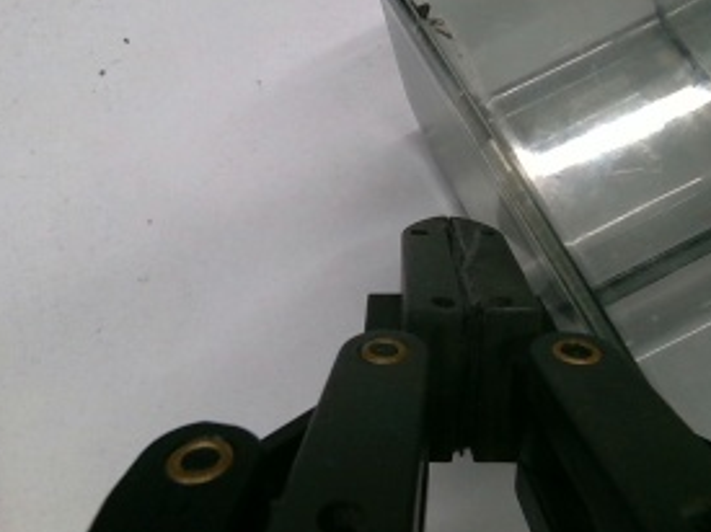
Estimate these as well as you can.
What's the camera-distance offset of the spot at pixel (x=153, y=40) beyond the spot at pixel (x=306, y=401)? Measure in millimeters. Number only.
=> 37
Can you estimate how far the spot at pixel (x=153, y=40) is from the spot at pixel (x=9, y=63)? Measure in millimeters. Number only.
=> 44
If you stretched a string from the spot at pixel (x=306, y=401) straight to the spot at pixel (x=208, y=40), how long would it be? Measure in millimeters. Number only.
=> 100
